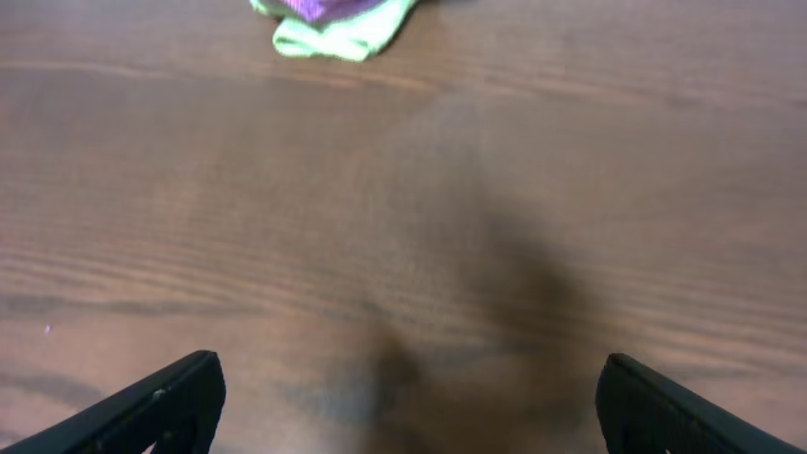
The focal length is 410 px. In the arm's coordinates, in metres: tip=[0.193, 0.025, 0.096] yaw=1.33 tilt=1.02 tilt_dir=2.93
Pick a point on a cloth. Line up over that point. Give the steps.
Cloth: pixel (351, 38)
Going straight down, the gripper lands at: (414, 428)
Offset right in the image ≈ -0.049 m
Offset up in the image ≈ 0.273 m
Image right, in the arm's axes = (cos(yaw), sin(yaw)) = (cos(1.33), sin(1.33)) = (0.238, 0.971)
Image up, in the arm's axes = (-sin(yaw), cos(yaw)) = (-0.971, 0.238)
Move = offset right · image right + offset up · image up = -0.049 · (0.238, 0.971) + 0.273 · (-0.971, 0.238) = (-0.277, 0.017) m
Target = tip + move = (0.193, 0.025) + (-0.277, 0.017) = (-0.084, 0.042) m
Length of the move = √((-0.277)² + 0.017²) = 0.278 m
Already lined up (within 0.02 m)? 0.278 ≥ 0.02, so no
